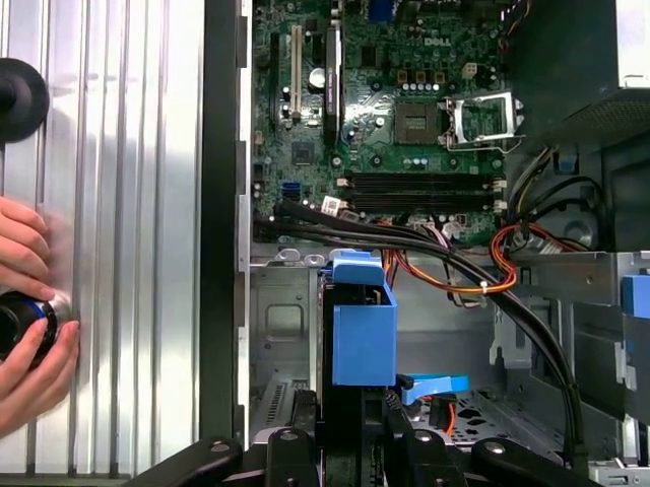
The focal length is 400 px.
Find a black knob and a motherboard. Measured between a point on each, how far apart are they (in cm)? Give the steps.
Black knob: pixel (23, 88), depth ~ 38.9 cm
Motherboard: pixel (387, 119), depth ~ 39.1 cm
Offset across the image ~ 35.7 cm
Depth offset = 39.1 - 38.9 = 0.2 cm
Total distance = sqrt(offset across the image**2 + depth offset**2) = sqrt(35.7**2 + 0.2**2) = 35.7 cm
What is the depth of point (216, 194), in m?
0.227
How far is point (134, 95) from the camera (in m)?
0.403
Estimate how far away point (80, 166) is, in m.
0.399
